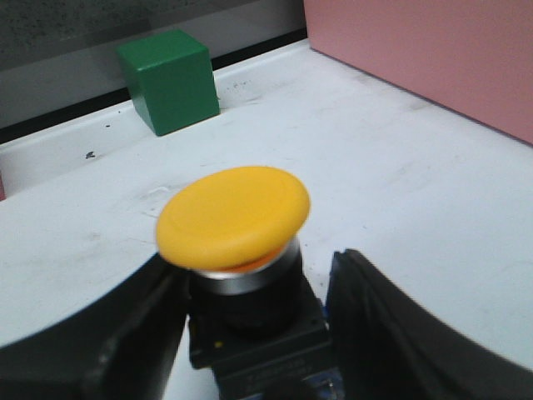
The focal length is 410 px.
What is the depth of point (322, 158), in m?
0.246
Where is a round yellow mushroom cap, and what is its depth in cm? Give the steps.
Location: (237, 214)
Opposite edges: (156, 237), (308, 199)
Apparent size = sqrt((308 - 156)^2 + (237 - 199)^2) = 157 px
Physical size: about 3.9 cm
Distance from the camera = focal length * physical size / apparent size = 410 * 3.9 / 157 = 10.2 cm
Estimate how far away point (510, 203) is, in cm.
20.1
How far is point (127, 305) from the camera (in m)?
0.083
